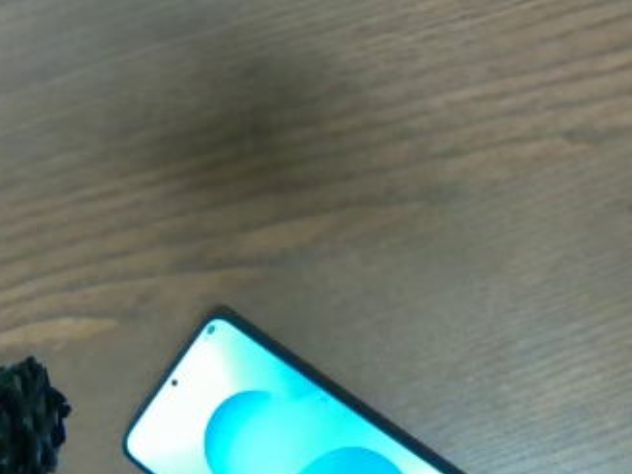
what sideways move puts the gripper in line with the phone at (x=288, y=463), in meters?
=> Left 0.026 m.
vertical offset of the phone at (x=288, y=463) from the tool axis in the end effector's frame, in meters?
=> Down 0.154 m.
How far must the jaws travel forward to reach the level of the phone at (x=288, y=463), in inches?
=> 4.8 in.
